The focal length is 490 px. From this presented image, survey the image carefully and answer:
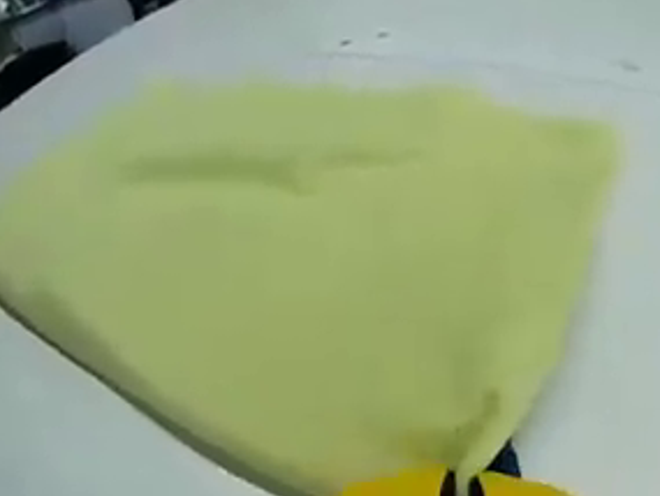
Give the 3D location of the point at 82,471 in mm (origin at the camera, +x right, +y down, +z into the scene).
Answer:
(-92, 76, 145)

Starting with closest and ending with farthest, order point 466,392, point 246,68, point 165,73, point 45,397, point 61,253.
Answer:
point 466,392
point 45,397
point 61,253
point 246,68
point 165,73

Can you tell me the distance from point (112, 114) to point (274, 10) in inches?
11.03

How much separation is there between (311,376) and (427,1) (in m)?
0.45

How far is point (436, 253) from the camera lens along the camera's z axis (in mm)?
171

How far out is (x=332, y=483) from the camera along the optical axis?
122 millimetres

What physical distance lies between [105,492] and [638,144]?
285 millimetres

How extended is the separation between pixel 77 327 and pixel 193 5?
65.9cm

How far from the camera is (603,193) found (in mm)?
187

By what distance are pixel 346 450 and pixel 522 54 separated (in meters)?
0.31

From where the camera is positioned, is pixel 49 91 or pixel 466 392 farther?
pixel 49 91

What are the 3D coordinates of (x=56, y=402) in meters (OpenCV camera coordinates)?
(-0.114, 0.060, 0.169)

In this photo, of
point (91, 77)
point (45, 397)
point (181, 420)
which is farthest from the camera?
point (91, 77)

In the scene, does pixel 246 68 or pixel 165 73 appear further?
pixel 165 73

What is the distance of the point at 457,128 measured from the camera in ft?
0.79

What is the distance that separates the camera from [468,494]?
0.320 feet

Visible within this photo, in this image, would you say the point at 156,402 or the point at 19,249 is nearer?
the point at 156,402

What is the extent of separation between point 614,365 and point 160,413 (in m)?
0.15

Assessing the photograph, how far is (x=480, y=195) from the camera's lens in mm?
194

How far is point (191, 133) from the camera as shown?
29.1 centimetres

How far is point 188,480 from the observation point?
13.6 cm

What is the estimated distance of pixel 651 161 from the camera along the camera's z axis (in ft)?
0.66

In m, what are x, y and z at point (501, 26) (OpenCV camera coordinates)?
(0.141, -0.194, 0.374)
